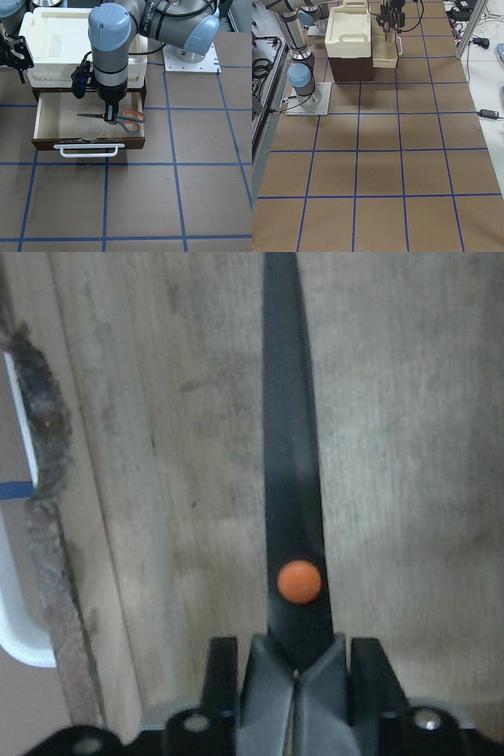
Say which is nearer to the lens: pixel (501, 319) or the blades seen at (292, 470).
Answer: The blades seen at (292, 470)
Compare the depth of pixel (197, 336) and pixel (288, 496). Which is farther?
Answer: Pixel (197, 336)
distance camera pixel (289, 395)
Answer: 0.139 m
